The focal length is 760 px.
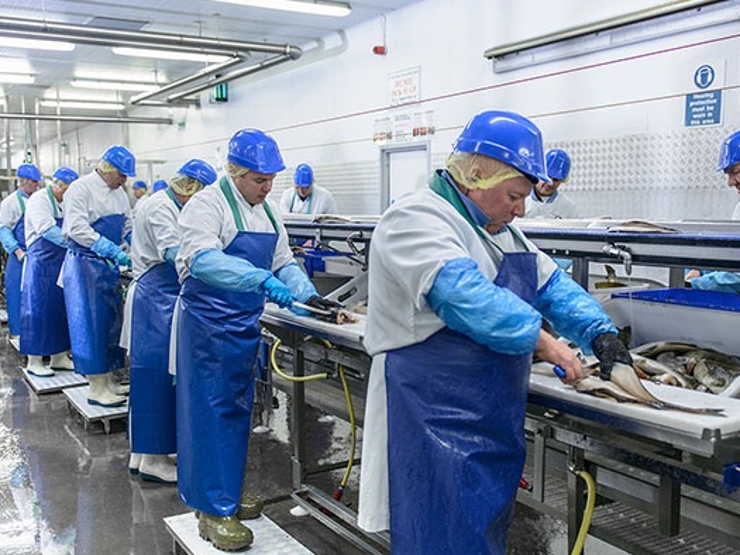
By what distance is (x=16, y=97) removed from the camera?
13.8m

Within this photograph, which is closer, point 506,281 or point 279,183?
point 506,281

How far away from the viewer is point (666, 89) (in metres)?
5.10

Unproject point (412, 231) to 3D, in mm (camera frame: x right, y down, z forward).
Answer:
(100, -108, 1780)

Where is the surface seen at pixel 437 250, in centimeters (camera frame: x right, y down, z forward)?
(15, -6, 173)

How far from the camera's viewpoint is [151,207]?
3673mm

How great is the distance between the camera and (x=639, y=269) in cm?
546

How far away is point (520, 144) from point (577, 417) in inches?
27.0

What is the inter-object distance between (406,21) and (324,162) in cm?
214

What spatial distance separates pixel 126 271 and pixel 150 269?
4.57 ft

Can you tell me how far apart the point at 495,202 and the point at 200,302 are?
144 centimetres

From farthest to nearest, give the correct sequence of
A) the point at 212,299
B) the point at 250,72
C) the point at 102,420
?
the point at 250,72
the point at 102,420
the point at 212,299

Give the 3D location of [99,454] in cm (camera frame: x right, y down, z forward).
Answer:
(-156, 102, 444)

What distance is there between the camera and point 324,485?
12.8ft

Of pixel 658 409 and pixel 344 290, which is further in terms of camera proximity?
pixel 344 290

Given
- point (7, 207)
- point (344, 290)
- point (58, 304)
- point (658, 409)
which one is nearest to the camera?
point (658, 409)

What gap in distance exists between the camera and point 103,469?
13.7ft

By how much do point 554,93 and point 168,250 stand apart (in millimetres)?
3689

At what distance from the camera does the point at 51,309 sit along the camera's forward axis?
5.82 m

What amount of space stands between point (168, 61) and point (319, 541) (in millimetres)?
8897

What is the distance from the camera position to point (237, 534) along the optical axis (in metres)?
2.96

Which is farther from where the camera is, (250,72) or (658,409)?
(250,72)

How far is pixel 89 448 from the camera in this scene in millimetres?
4533
